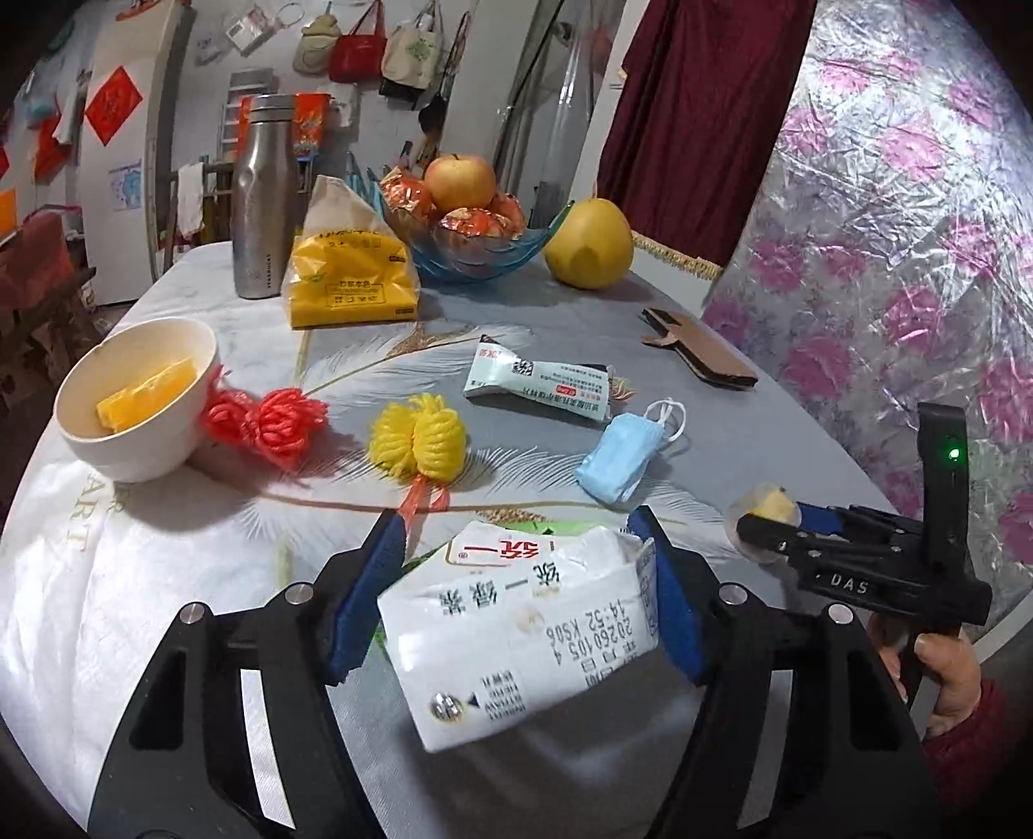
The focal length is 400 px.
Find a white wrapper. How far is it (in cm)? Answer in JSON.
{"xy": [540, 387], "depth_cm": 26.1}
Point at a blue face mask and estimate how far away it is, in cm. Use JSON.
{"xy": [620, 455], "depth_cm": 22.5}
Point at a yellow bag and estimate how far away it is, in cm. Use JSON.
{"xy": [348, 279], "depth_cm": 31.5}
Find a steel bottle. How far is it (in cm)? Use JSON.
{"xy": [261, 207], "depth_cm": 28.4}
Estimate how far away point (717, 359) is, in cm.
40.2
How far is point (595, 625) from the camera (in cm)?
8.6
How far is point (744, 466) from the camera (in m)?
0.288
